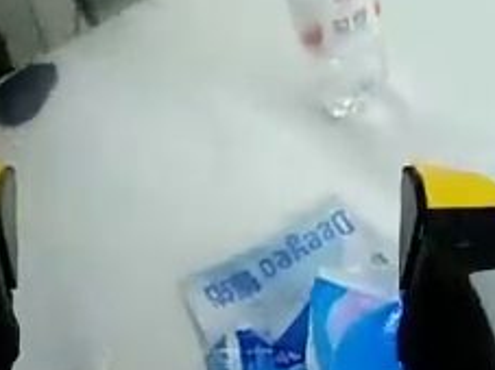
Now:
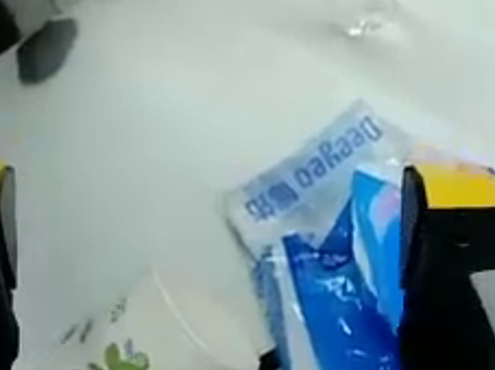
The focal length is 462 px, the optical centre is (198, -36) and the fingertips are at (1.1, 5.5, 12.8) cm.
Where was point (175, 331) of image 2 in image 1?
out of view
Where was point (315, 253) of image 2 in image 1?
[269, 349]
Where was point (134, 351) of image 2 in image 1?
out of view
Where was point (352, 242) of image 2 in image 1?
[305, 346]
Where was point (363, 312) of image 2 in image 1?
out of view
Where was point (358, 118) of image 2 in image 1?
[330, 213]
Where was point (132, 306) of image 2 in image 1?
out of view
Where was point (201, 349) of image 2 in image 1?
out of view
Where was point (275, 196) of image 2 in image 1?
[237, 284]
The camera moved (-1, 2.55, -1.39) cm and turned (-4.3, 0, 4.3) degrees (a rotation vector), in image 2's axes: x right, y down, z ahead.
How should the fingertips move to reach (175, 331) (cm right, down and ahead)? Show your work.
Same point in image 1: out of view, so can't triangulate
Depth by eye ≈ 13.8 cm
Right of the camera ≈ -0.9 cm
Down from the camera ≈ 14.4 cm
Offset = (right, down, depth) − fingertips = (-0.9, 14.4, 13.8) − (1.1, 5.5, 12.8) = (-2.0, 8.9, 1.0) cm
Would the fingertips close on that exact spot? no
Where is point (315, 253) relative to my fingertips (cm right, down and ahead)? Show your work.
Same point in image 1: (269, 349)
Lens distortion: too large to triangulate
Depth by eye ≈ 17.6 cm
Right of the camera ≈ 5.3 cm
Down from the camera ≈ 13.2 cm
Offset = (right, down, depth) − fingertips = (5.3, 13.2, 17.6) − (1.1, 5.5, 12.8) = (4.2, 7.7, 4.8) cm
Would the fingertips close on that exact spot? no
